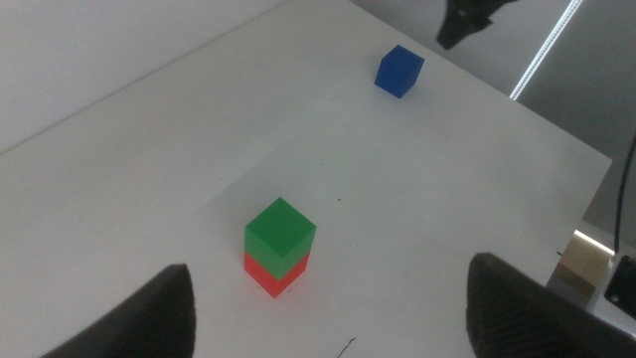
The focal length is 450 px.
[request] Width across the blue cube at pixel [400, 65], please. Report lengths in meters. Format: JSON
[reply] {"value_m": 0.065}
